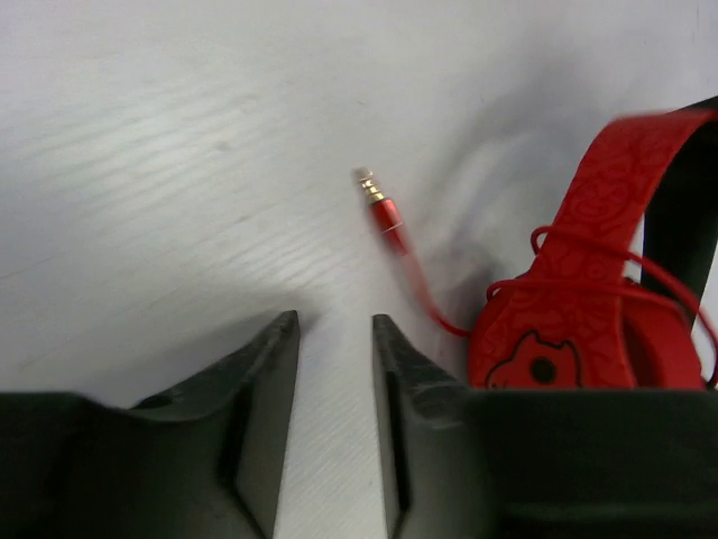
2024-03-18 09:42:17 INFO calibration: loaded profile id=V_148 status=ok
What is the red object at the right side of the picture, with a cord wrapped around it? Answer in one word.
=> Headphones
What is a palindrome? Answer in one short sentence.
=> A palindrome is a word or phrase that reads the same forwards and backwards.
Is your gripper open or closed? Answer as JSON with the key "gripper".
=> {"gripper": "open"}
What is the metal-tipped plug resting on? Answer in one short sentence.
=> The plug is resting on a pale, flat surface.
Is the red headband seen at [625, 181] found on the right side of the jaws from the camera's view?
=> yes
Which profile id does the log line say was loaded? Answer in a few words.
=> Profile id V_148
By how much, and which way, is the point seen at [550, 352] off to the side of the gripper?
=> right 0.077 m
